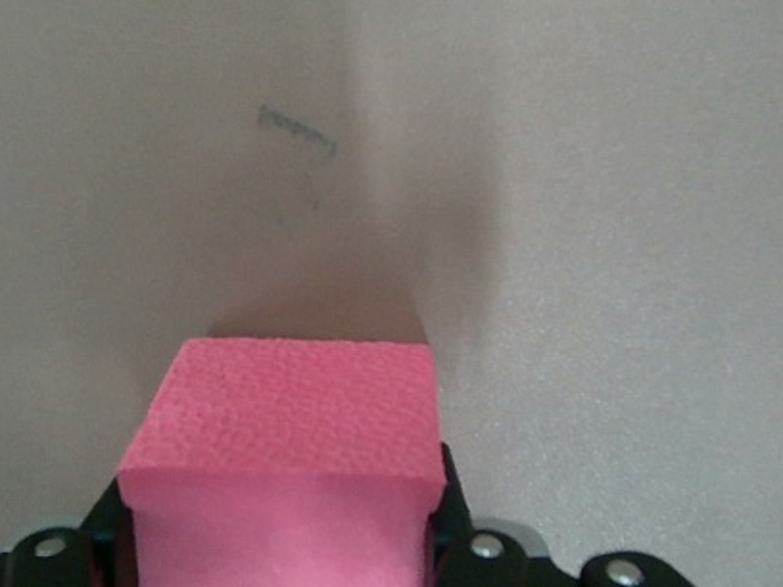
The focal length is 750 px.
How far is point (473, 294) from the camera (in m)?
0.177
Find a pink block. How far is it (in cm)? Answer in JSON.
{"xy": [283, 467], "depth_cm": 12.5}
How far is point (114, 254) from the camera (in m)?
0.182
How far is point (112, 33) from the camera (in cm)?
17.2
